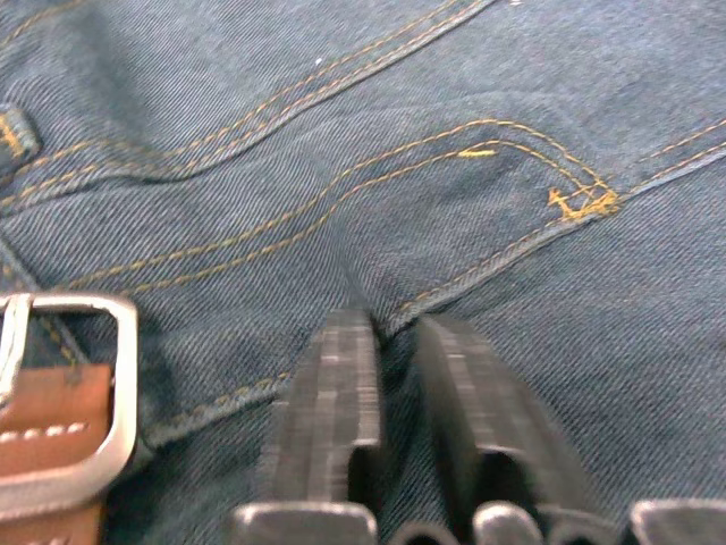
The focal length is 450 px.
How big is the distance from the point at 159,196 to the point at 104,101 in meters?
0.034

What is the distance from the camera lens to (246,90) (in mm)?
124

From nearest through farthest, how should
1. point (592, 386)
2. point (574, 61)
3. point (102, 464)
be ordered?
point (102, 464) < point (592, 386) < point (574, 61)

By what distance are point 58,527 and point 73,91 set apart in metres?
0.100

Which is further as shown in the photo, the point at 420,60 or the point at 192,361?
the point at 420,60

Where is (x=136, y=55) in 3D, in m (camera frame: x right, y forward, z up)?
(-0.065, 0.126, 0.062)

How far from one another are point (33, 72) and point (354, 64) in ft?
0.275

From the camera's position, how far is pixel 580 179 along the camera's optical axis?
11.3 cm

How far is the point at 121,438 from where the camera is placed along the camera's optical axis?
7.6 cm

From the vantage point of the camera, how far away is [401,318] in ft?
0.324

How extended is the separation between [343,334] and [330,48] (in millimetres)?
90

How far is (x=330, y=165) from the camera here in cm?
11.2

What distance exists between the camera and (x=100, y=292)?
9.6cm

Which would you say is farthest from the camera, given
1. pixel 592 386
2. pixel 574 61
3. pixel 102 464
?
pixel 574 61

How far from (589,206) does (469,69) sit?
0.169ft

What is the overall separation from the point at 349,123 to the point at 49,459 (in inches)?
3.77

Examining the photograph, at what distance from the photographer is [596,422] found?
91mm

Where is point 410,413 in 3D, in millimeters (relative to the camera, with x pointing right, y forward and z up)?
(10, 93, -30)

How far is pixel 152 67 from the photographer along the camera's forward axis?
0.125 meters

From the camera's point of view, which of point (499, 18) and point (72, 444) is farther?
point (499, 18)

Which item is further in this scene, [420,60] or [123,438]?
[420,60]

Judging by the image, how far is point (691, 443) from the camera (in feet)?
0.292

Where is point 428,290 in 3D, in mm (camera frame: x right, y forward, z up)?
(15, 101, -4)
